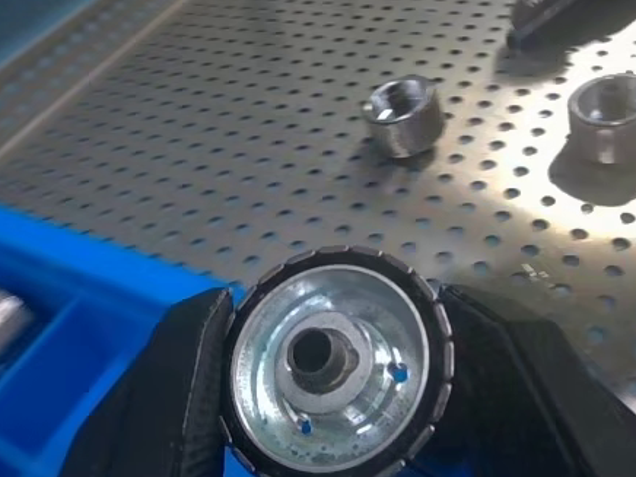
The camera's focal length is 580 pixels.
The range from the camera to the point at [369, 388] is 8.6 cm.
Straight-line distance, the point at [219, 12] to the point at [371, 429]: 41.9 cm.
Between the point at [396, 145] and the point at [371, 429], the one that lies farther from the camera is the point at [396, 145].
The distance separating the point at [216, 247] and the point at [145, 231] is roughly 4.2 cm.
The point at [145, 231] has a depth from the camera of 27.9 cm.
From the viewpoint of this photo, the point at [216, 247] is 26.3 cm away.
